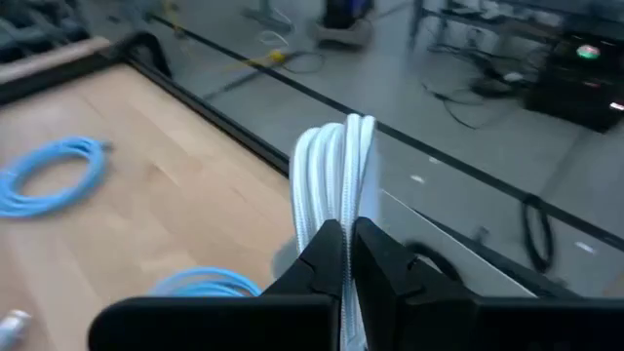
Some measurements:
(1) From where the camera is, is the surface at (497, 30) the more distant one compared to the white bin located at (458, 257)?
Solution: Yep.
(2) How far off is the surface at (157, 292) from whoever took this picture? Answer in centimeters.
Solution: 33.0 centimeters.
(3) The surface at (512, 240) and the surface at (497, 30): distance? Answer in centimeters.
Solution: 174.4 centimeters.
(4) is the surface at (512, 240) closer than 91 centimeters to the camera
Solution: Nope.
